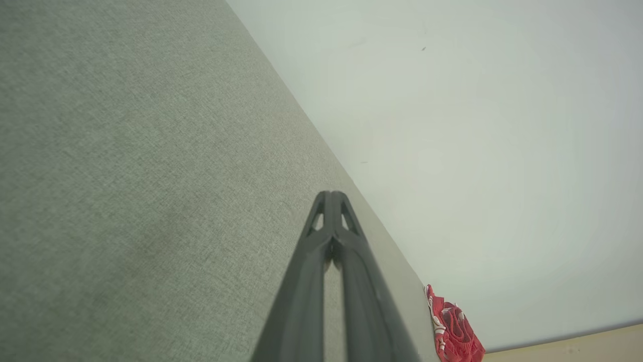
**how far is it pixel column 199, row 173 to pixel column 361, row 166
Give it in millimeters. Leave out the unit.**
552

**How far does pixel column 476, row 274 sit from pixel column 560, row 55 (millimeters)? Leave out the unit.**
730

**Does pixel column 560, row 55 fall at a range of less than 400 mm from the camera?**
Nope.

